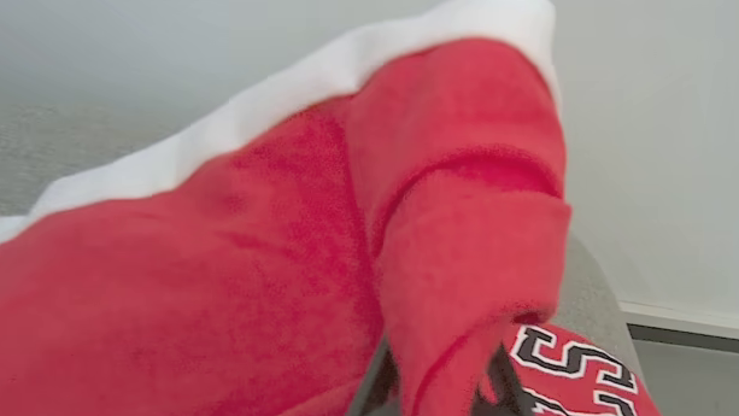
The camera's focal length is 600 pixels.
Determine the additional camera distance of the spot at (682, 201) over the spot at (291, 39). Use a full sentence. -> Taking the spot at (291, 39) as the reference, the spot at (682, 201) is farther away by 7.1 cm.
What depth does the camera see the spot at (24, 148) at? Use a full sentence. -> Measured from the camera, the spot at (24, 148) is 27.5 cm away.
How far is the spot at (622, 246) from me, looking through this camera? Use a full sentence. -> Looking through the camera, the spot at (622, 246) is about 52.6 cm away.
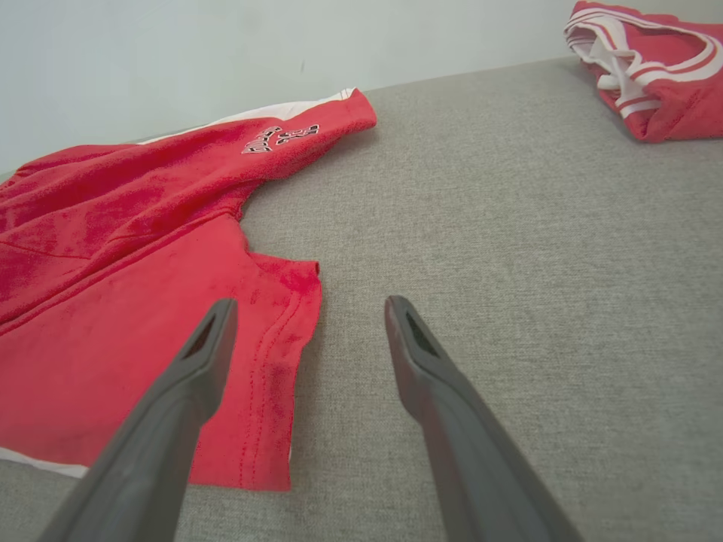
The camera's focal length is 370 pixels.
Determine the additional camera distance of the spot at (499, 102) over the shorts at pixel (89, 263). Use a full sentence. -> Taking the shorts at pixel (89, 263) as the reference, the spot at (499, 102) is farther away by 10.8 cm.
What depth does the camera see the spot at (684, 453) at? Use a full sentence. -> Measured from the camera, the spot at (684, 453) is 12.4 cm away.
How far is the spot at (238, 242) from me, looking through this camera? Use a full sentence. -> Looking through the camera, the spot at (238, 242) is about 20.6 cm away.
